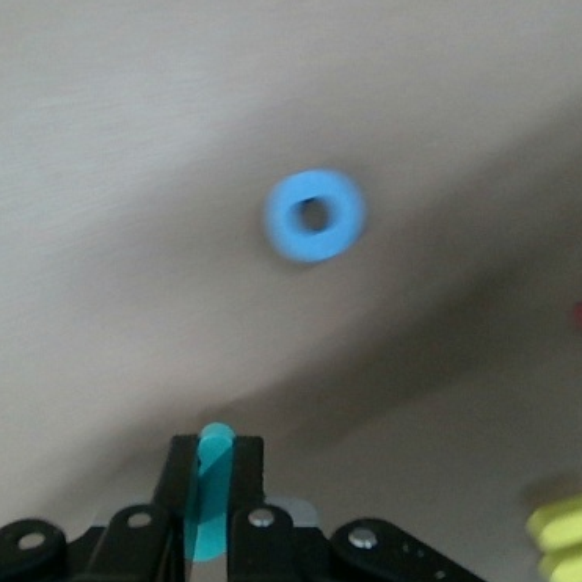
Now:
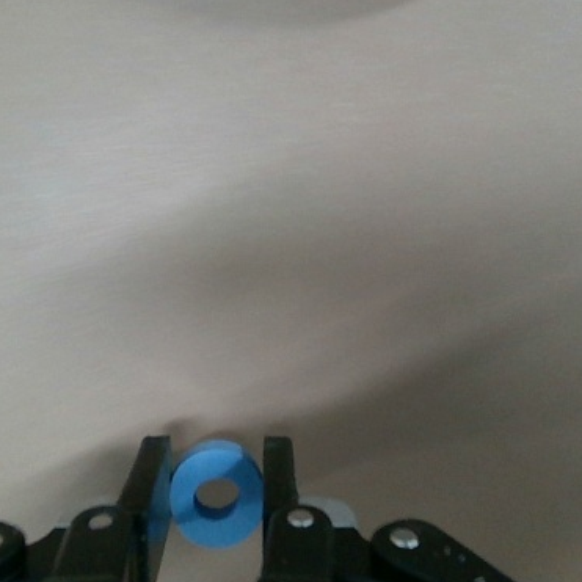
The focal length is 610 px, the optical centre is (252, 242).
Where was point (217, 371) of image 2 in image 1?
[148, 150]
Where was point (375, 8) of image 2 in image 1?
out of view
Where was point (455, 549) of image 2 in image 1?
on the gripper
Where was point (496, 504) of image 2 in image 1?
[442, 251]
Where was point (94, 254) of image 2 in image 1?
[10, 48]
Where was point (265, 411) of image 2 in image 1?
[202, 185]
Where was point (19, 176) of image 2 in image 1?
out of view
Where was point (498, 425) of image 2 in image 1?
[435, 173]
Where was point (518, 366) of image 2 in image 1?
[448, 110]
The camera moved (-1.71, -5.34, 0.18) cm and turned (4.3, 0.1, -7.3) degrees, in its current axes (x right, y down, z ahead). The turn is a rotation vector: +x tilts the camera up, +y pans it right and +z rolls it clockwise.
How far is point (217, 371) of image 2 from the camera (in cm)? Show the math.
Same point in image 1: (148, 150)
Lens distortion: small
With the camera's turn undone = (148, 150) rotated by (-4.3, -0.1, 7.3) degrees = (157, 184)
Parallax in y = 184 − 371 = -187 px
Pixels from centre = 184 − 242 = -58 px
Depth = (focal length × move down − pixels from centre × move ahead) ÷ parallax = (610 × (-5.34) − (-58) × 0.18) ÷ (-187) = (-3257.4 − (-10.44)) ÷ (-187) = -3246.96 ÷ (-187) = 17.4 cm
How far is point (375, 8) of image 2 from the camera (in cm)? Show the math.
Same point in image 1: out of view, so can't triangulate
Depth ≈ 17.2 cm
